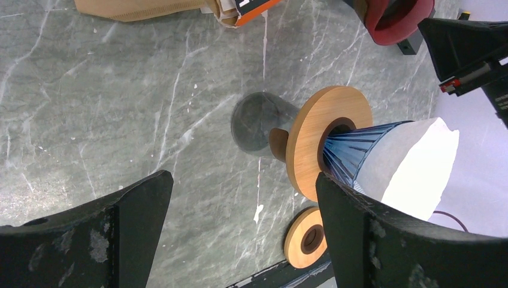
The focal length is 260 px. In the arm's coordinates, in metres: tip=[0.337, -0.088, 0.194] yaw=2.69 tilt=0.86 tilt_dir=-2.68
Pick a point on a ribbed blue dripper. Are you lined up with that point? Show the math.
Ribbed blue dripper: pixel (350, 153)
Going straight down, the gripper lands at: (155, 128)
Error right in the picture: about 0.106 m
Error up in the picture: about -0.003 m
Picture right, in the arm's axes = (cos(yaw), sin(yaw)) = (cos(2.69), sin(2.69)) = (-0.900, 0.436)
Picture up, in the arm's axes = (-sin(yaw), cos(yaw)) = (-0.436, -0.900)
Move = error right * picture right + error up * picture up = 0.106 * (-0.900, 0.436) + (-0.003) * (-0.436, -0.900) = (-0.094, 0.049) m
Target = tip + move = (0.337, -0.088) + (-0.094, 0.049) = (0.243, -0.039) m
Length of the move = sqrt((-0.094)^2 + 0.049^2) = 0.106 m
Lined up (within 0.02 m)? 0.106 >= 0.02, so no
